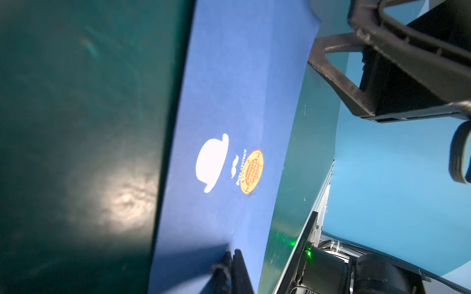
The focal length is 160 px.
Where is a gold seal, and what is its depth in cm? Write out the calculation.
Location: (251, 171)
Edge pixels: (246, 193), (258, 149)
Apparent size = sqrt((258 - 246)**2 + (193 - 149)**2) = 46 px
Physical size ~ 2.5 cm
Distance from the camera = focal length * physical size / apparent size = 160 * 2.5 / 46 = 8.7 cm
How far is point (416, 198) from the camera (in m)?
0.41
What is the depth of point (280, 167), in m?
0.13
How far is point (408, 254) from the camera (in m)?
0.51
